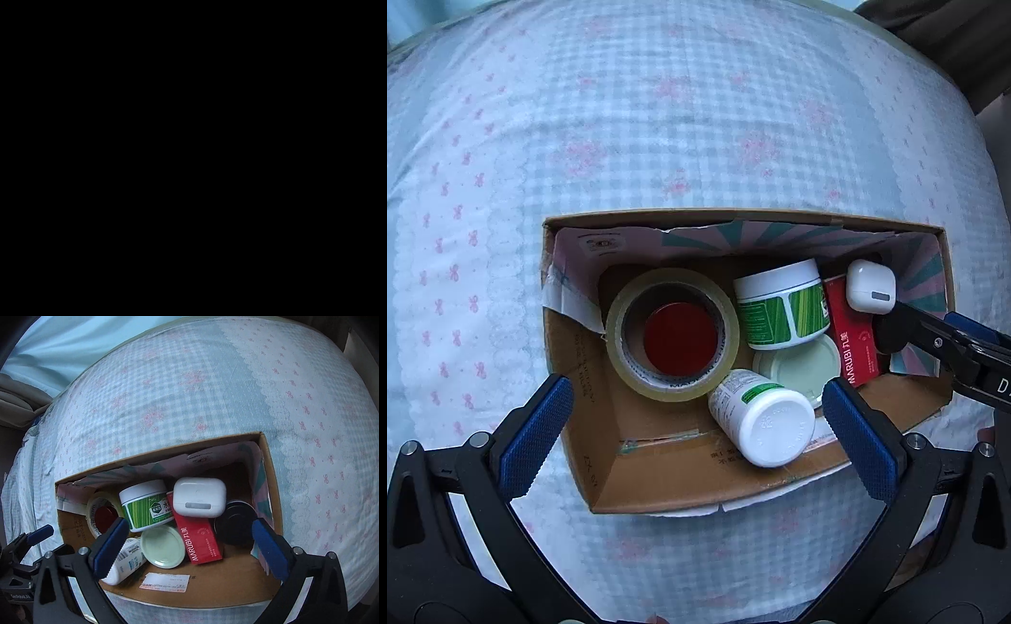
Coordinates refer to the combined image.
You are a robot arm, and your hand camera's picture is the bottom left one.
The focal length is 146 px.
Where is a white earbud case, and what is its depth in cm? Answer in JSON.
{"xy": [199, 497], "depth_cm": 14.9}
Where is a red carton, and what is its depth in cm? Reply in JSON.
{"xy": [201, 538], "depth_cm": 16.8}
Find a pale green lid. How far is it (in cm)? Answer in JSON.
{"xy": [163, 547], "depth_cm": 18.2}
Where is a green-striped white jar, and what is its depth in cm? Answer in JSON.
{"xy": [146, 505], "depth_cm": 17.1}
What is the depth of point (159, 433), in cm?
23.4
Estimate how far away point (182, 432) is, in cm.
22.3
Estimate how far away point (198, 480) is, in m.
0.155
